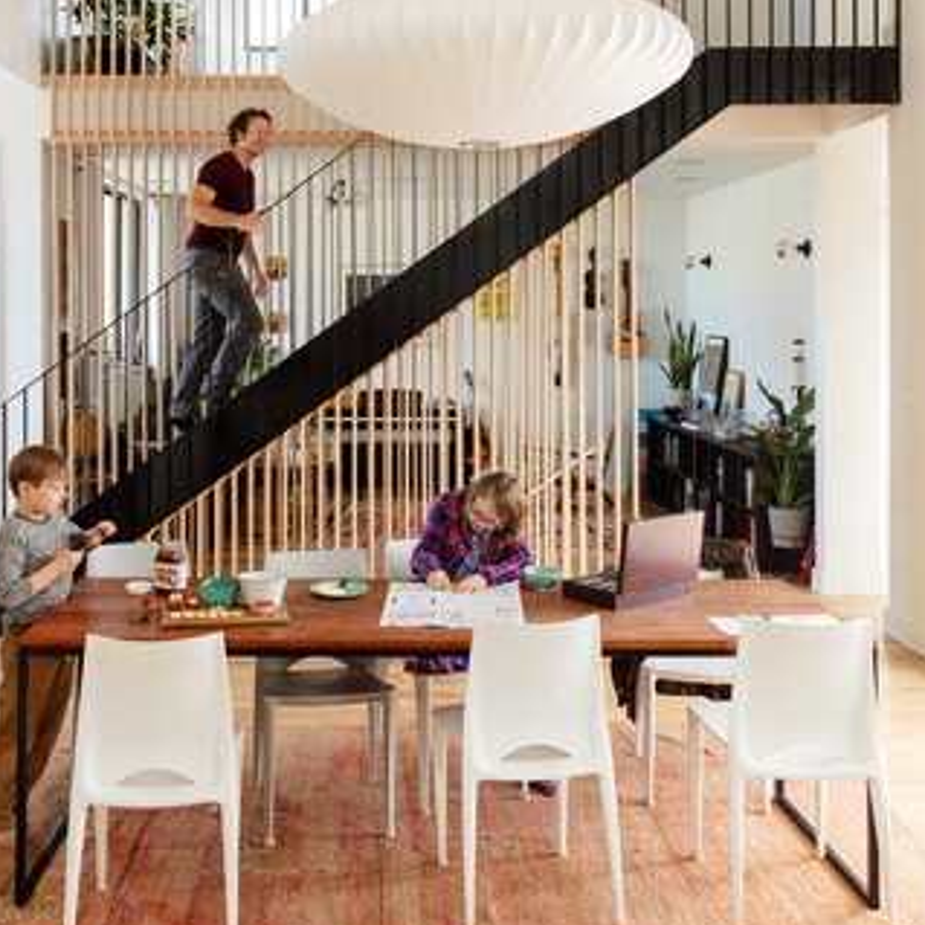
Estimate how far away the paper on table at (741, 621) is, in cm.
371.3
